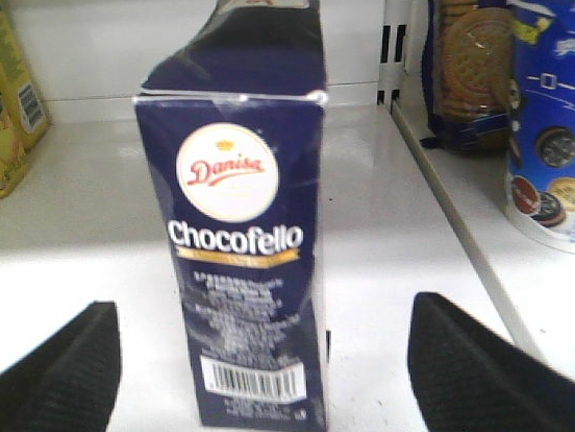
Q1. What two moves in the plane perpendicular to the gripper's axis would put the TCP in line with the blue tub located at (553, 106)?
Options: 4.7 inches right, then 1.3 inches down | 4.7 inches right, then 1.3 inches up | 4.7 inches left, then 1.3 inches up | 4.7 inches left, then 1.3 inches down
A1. 4.7 inches right, then 1.3 inches up

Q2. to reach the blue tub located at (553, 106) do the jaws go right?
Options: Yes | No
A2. Yes

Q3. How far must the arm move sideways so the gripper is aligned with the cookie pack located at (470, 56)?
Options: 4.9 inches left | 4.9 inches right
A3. 4.9 inches right

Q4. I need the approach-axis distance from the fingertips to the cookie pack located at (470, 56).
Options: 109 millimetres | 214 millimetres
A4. 214 millimetres

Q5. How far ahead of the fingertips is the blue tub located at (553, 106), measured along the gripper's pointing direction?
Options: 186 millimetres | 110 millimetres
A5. 110 millimetres

